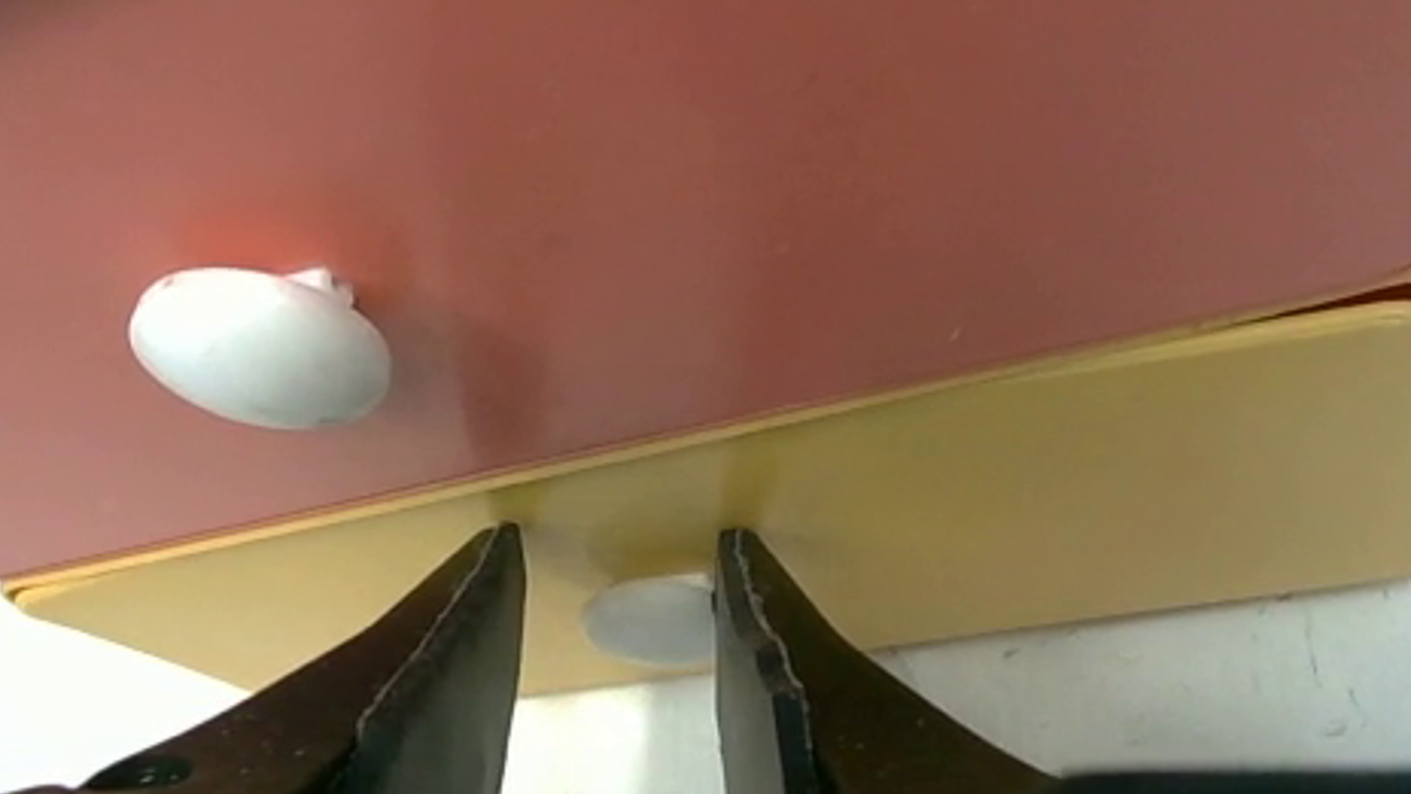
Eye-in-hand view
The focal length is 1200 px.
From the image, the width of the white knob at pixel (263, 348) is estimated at 2.1 cm.
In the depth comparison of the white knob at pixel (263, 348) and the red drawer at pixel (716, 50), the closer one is the red drawer.
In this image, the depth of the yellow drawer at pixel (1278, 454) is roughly 11.8 cm.
